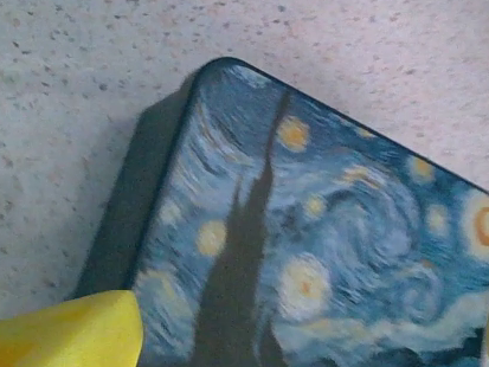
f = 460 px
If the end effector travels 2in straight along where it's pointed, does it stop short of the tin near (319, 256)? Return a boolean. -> True
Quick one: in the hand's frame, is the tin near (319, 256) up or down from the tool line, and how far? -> 1.6in down
